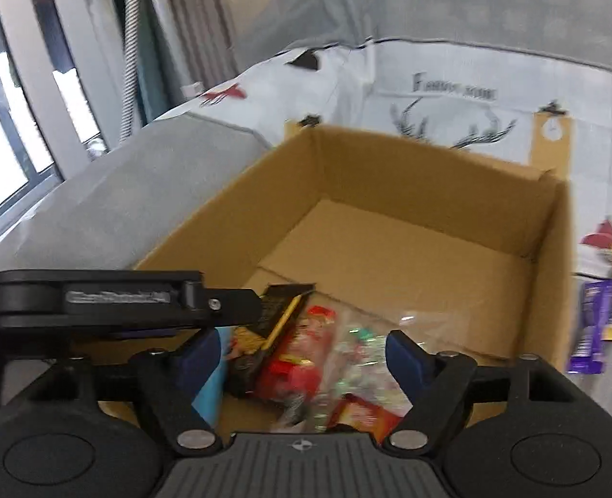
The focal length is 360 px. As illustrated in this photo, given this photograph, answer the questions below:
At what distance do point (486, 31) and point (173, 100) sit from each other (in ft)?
2.232

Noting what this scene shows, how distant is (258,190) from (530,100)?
396 millimetres

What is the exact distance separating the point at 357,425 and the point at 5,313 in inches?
8.03

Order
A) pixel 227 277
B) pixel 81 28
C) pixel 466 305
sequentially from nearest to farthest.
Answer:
pixel 466 305 → pixel 227 277 → pixel 81 28

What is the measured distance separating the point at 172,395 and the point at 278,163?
320 mm

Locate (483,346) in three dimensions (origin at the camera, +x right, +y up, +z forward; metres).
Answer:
(0.149, -0.081, 0.270)

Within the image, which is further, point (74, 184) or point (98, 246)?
point (74, 184)

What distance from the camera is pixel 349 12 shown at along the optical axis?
0.512m

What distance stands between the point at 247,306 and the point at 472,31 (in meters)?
0.510

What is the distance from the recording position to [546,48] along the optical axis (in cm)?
37.0

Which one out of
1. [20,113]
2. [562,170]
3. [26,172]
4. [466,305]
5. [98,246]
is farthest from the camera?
[26,172]

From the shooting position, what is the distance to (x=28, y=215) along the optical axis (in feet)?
0.936

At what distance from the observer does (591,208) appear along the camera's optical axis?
363mm

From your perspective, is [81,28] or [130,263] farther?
[81,28]

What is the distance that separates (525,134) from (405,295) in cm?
30.3

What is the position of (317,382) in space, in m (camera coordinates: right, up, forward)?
(0.009, -0.101, 0.262)

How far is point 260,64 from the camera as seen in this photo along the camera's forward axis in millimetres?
529

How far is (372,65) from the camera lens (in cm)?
51.1

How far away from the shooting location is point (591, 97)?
35.0cm

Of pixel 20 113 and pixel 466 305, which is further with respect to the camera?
pixel 20 113

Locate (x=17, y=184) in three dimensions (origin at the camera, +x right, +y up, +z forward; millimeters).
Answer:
(-2006, 452, 1892)

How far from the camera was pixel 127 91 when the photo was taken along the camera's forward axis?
63.2cm

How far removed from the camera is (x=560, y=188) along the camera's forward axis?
25.9 centimetres
